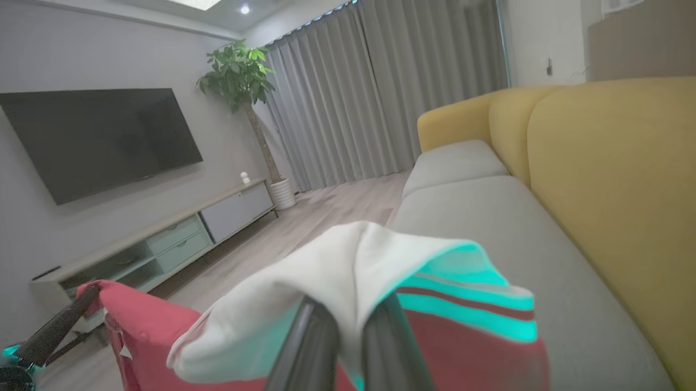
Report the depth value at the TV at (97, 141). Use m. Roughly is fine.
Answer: The depth is 1.86 metres.
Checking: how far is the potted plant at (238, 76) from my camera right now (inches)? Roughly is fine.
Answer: The camera is 115 inches from the potted plant at (238, 76).
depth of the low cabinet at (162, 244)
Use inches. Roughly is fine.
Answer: About 77 inches from the camera.
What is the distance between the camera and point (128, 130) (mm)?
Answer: The depth is 2058 millimetres.
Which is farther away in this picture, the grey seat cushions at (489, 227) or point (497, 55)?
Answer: Point (497, 55) sits farther back.
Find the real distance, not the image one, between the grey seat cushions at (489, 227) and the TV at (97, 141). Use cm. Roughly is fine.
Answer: Close to 253 centimetres.
